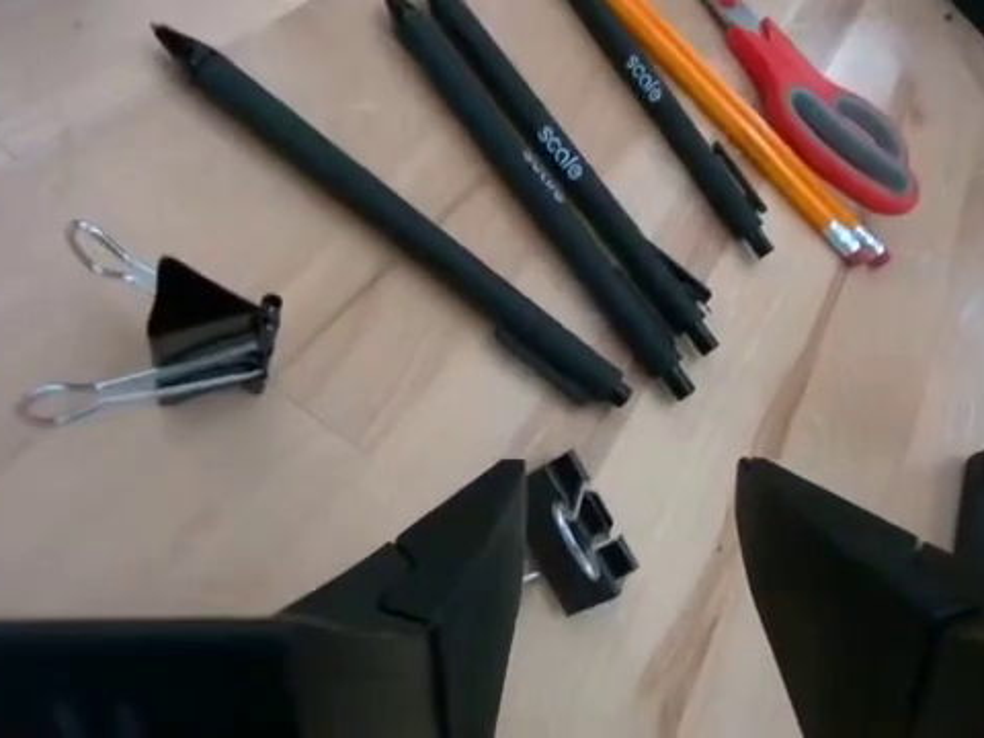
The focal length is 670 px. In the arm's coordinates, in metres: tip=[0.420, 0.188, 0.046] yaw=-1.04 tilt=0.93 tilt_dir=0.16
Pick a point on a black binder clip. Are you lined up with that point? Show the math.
Black binder clip: pixel (214, 331)
Spot straight below the gripper: (515, 549)
Offset right in the picture ~ -0.067 m
Offset up in the picture ~ 0.023 m
Picture right, in the arm's axes = (cos(yaw), sin(yaw)) = (cos(-1.04), sin(-1.04)) = (0.506, -0.862)
Picture up, in the arm's axes = (-sin(yaw), cos(yaw)) = (0.862, 0.506)
Move = offset right * picture right + offset up * picture up = -0.067 * (0.506, -0.862) + 0.023 * (0.862, 0.506) = (-0.014, 0.069) m
Target = tip + move = (0.420, 0.188) + (-0.014, 0.069) = (0.406, 0.257) m
Length of the move = sqrt((-0.014)**2 + 0.069**2) = 0.070 m
Lined up (within 0.02 m)? 0.070 >= 0.02, so no
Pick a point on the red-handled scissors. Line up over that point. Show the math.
Red-handled scissors: pixel (841, 134)
Spot straight below the gripper: (515, 549)
Offset right in the picture ~ 0.124 m
Offset up in the picture ~ 0.170 m
Picture right, in the arm's axes = (cos(yaw), sin(yaw)) = (cos(-1.04), sin(-1.04)) = (0.506, -0.862)
Picture up, in the arm's axes = (-sin(yaw), cos(yaw)) = (0.862, 0.506)
Move = offset right * picture right + offset up * picture up = 0.124 * (0.506, -0.862) + 0.170 * (0.862, 0.506) = (0.209, -0.021) m
Target = tip + move = (0.420, 0.188) + (0.209, -0.021) = (0.629, 0.167) m
Length of the move = sqrt(0.209**2 + (-0.021)**2) = 0.210 m
Lined up already (within 0.02 m)? 0.210 >= 0.02, so no
